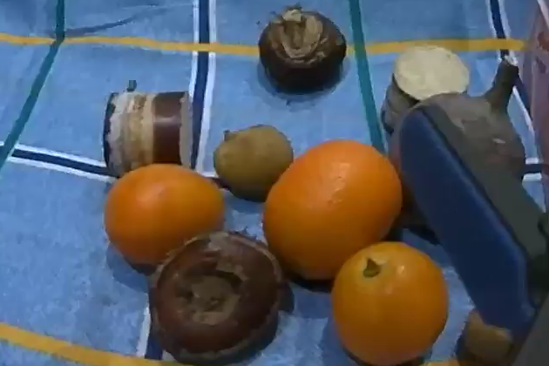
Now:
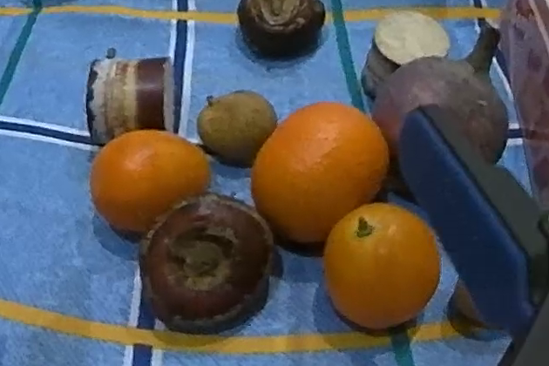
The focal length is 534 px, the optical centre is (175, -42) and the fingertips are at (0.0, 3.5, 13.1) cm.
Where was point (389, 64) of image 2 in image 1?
[407, 100]
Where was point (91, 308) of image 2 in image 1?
[101, 339]
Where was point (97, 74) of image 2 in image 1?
[114, 108]
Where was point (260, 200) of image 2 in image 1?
[271, 236]
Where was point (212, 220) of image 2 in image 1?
[221, 257]
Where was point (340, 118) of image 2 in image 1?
[354, 155]
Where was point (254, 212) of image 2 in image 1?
[265, 248]
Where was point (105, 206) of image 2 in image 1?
[118, 239]
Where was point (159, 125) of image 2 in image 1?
[175, 160]
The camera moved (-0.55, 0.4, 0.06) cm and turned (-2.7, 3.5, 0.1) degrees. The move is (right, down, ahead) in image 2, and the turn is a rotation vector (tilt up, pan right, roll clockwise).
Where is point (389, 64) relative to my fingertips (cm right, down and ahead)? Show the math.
Match in image 1: (407, 100)
Lens distortion: too large to triangulate
Depth ≈ 19.5 cm
Right of the camera ≈ 8.4 cm
Down from the camera ≈ 4.2 cm
Offset = (right, down, depth) - fingertips = (8.4, 4.2, 19.5) - (0.0, 3.5, 13.1) = (8.4, 0.7, 6.4) cm
Between the fingers? no
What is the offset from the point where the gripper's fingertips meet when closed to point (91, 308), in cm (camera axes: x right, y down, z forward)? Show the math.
Match in image 1: (101, 339)
Lens distortion: large, but it has little effect on this depth
With the camera's turn undone = (101, 339) rotated by (2.7, -3.5, -0.1) degrees = (71, 306)
Disparity in x = 71 - 91 = -20 px
Pixels from centre = 71 - 175 = -104 px
Depth = (focal length × move right - pixels from centre × move ahead) / disparity = (534 × (-0.55) - (-104) × 0.06) / (-20) = (-293.7 - (-6.24)) / (-20) = -287.46 / (-20) = 14.4 cm
Right of the camera ≈ -2.7 cm
Down from the camera ≈ 11.3 cm
Offset = (right, down, depth) - fingertips = (-2.7, 11.3, 14.4) - (0.0, 3.5, 13.1) = (-2.7, 7.8, 1.3) cm
Between the fingers? no
